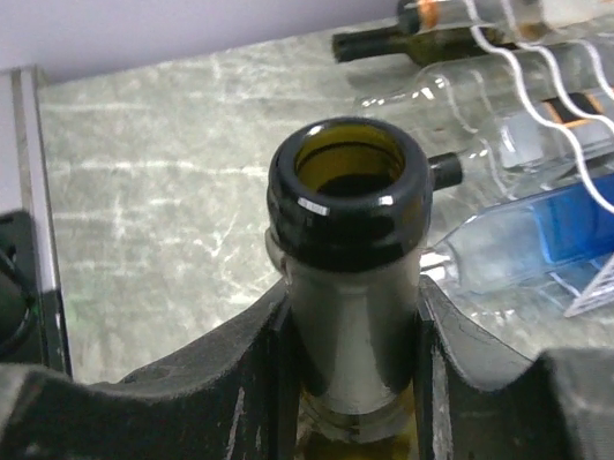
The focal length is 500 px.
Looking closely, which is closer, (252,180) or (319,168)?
(319,168)

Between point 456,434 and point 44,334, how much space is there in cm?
39.6

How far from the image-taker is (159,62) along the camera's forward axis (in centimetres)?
60.3

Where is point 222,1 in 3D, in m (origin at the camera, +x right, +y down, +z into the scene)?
(-0.092, -0.253, 0.569)

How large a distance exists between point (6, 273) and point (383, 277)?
39.0 centimetres

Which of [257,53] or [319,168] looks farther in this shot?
[257,53]

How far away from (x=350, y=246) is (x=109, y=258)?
38.9cm

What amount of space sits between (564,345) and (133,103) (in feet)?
1.544

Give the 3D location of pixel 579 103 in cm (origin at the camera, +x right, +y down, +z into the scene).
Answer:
(23.7, -11.1, 40.4)

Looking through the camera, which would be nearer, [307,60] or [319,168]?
[319,168]

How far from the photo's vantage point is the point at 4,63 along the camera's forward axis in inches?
22.05

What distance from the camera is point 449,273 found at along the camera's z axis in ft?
1.203

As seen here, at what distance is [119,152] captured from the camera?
502mm

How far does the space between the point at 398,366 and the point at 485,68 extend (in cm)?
49.3

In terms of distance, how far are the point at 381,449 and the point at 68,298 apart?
1.155 ft

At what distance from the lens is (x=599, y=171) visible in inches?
15.90

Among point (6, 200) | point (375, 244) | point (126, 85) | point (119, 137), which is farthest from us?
point (126, 85)

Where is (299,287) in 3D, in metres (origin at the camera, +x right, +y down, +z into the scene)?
(-0.001, 0.011, 0.099)

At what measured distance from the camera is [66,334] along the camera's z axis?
404mm

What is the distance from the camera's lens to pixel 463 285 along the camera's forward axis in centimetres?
37.6

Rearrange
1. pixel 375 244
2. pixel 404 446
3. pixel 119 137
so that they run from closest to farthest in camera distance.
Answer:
1. pixel 375 244
2. pixel 404 446
3. pixel 119 137

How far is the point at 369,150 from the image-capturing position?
99 millimetres

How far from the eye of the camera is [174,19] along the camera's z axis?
0.569 meters
